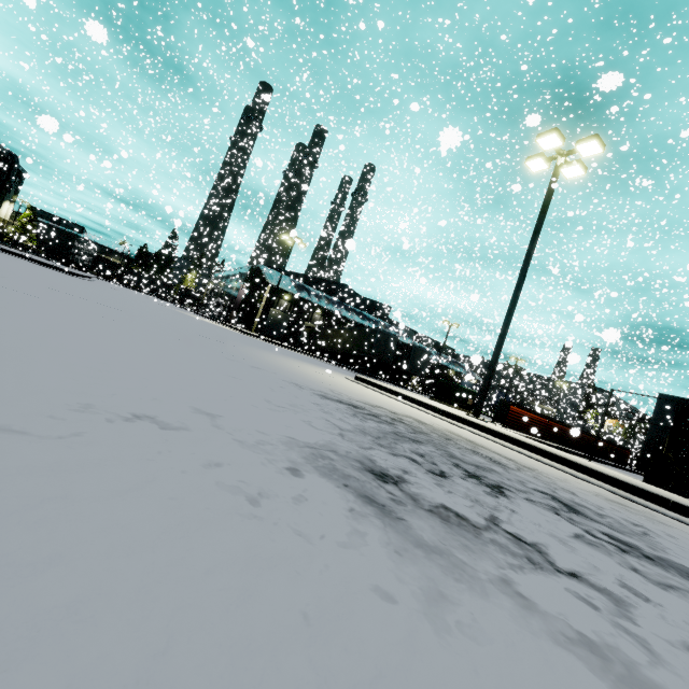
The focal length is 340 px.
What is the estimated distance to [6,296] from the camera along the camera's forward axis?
161 inches

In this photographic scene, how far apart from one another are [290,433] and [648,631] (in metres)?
1.95

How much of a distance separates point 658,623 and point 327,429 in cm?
220

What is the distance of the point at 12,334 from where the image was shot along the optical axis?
2.47 meters

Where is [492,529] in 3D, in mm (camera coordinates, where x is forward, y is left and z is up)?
(1884, -809, -1010)

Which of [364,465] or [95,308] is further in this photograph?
[95,308]

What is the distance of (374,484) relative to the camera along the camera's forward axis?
1928mm

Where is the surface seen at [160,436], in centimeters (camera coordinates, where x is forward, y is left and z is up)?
(158, 84, -42)

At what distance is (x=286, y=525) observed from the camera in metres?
1.19

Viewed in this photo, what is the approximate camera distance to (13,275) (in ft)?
24.8

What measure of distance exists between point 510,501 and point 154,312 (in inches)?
515

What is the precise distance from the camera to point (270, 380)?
4.80m

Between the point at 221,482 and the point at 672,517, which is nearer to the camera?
the point at 221,482

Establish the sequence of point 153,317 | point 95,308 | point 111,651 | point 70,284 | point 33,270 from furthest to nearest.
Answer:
1. point 33,270
2. point 70,284
3. point 153,317
4. point 95,308
5. point 111,651

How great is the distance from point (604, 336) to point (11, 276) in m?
10.1

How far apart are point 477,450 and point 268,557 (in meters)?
4.93

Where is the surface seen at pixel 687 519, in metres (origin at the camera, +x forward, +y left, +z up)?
(5.22, -5.20, -2.65)

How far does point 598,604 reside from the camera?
1422 millimetres

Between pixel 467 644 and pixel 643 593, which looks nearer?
pixel 467 644

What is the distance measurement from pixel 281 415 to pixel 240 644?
2.27m

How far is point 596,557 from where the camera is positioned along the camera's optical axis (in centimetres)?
205

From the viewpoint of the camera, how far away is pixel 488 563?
57.4 inches

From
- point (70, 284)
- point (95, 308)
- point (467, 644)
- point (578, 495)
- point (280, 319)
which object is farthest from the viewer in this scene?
point (280, 319)
